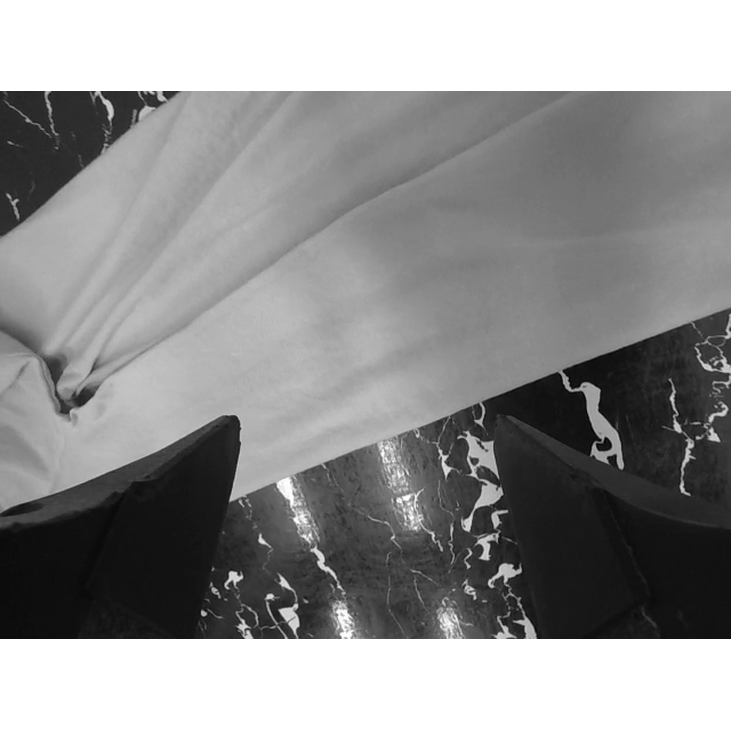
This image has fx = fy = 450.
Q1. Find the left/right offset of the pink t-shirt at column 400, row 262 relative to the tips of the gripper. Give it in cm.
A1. 1.6 cm right.

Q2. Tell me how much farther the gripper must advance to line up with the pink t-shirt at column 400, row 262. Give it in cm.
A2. 8.8 cm.

